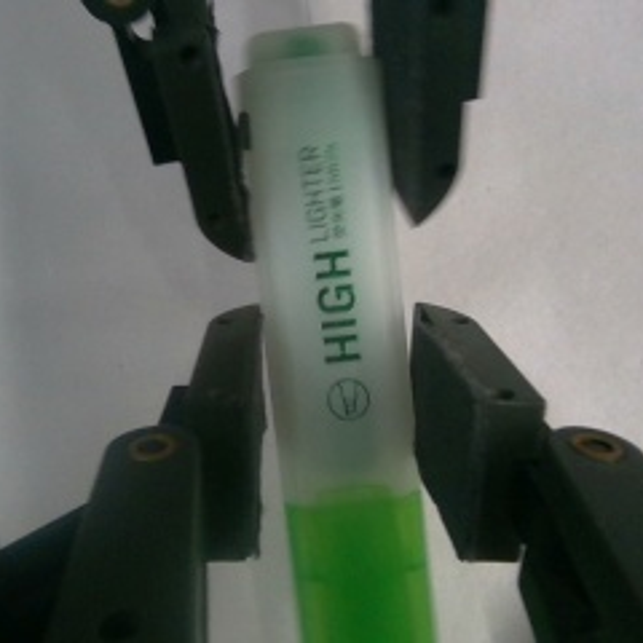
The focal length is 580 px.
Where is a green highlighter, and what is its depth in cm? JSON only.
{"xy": [317, 159], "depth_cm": 8.4}
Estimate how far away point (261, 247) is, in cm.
8.7
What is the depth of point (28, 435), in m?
0.137
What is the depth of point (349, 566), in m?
0.082
